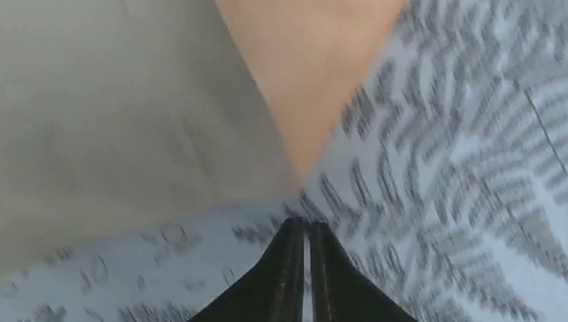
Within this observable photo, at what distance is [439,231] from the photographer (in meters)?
0.144

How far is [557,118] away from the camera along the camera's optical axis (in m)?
0.124

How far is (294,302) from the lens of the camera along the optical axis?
0.299 ft

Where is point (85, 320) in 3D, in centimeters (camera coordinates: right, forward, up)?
(-6.8, 18.8, -5.4)

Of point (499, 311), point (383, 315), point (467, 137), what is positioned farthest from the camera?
point (499, 311)

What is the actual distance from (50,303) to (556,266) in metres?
0.162

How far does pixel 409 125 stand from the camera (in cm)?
13.2

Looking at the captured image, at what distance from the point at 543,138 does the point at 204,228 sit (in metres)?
0.095

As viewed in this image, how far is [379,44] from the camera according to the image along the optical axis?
0.109 m

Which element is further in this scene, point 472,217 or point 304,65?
point 472,217

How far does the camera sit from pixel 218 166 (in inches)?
5.81

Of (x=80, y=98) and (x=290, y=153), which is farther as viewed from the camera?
(x=80, y=98)

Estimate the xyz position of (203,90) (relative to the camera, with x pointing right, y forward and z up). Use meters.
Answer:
(-0.020, 0.138, 0.018)

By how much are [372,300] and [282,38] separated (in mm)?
52

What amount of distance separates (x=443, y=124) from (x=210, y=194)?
0.217 ft

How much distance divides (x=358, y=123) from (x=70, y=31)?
75mm

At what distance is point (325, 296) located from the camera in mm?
92

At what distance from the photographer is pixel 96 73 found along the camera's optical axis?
14.1cm

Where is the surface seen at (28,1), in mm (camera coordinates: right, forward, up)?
(-62, 134, 39)

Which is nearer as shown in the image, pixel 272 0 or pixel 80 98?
pixel 272 0

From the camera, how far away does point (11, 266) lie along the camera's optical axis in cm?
18.3

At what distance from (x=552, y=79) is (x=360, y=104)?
45mm

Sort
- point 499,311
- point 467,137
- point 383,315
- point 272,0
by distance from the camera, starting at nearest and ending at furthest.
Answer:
point 383,315 → point 272,0 → point 467,137 → point 499,311
